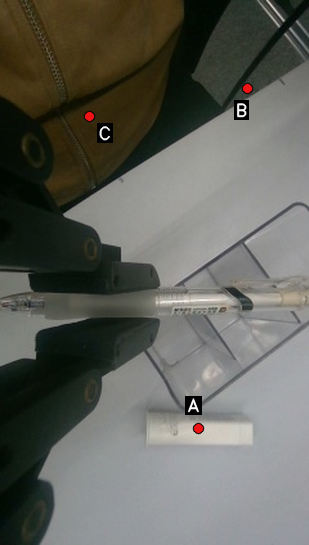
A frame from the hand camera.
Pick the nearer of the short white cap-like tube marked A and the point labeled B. It looks like the short white cap-like tube marked A is nearer.
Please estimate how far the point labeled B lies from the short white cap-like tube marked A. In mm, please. roughly 1096 millimetres
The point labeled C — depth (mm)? Maybe 285 millimetres.
